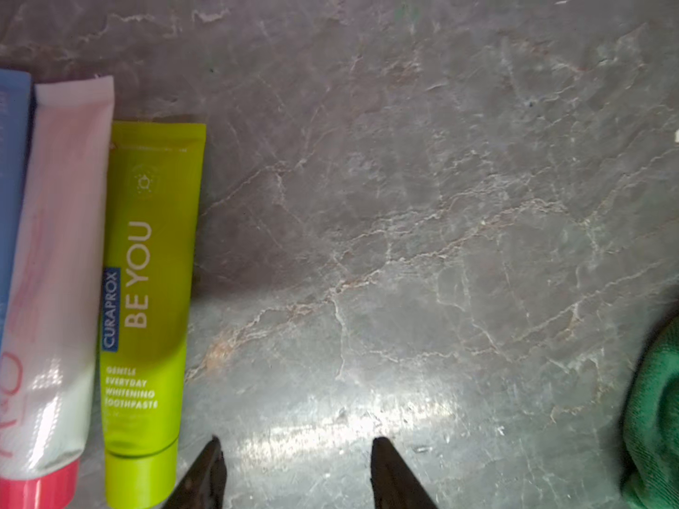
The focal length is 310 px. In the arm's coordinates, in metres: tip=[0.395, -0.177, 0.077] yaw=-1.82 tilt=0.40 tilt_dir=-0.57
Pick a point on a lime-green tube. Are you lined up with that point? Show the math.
Lime-green tube: pixel (157, 152)
Spot straight below the gripper: (282, 371)
Error right in the image ~ -0.052 m
Error up in the image ~ 0.096 m
Image right, in the arm's axes = (cos(yaw), sin(yaw)) = (cos(-1.82), sin(-1.82)) = (-0.247, -0.969)
Image up, in the arm's axes = (-sin(yaw), cos(yaw)) = (0.969, -0.247)
Move = error right * image right + error up * image up = -0.052 * (-0.247, -0.969) + 0.096 * (0.969, -0.247) = (0.106, 0.027) m
Goal = tip + move = (0.395, -0.177) + (0.106, 0.027) = (0.501, -0.150) m
Distance to move = sqrt(0.106**2 + 0.027**2) = 0.109 m
Lined up (within 0.02 m)? 0.109 >= 0.02, so no
